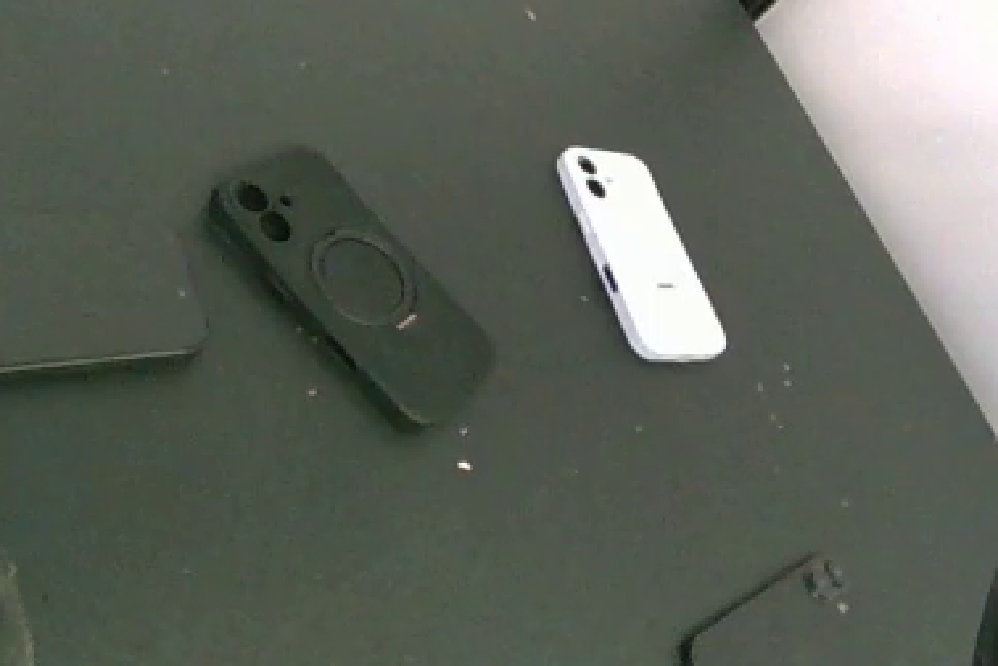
1. How far to go forward till I'm level with the black phone at (297, 220)?
It's 0.379 m.
2. To get my fingers lined up with the black phone at (297, 220), which way and how far do I move sideways?
0.100 m left to line up with the black phone at (297, 220).
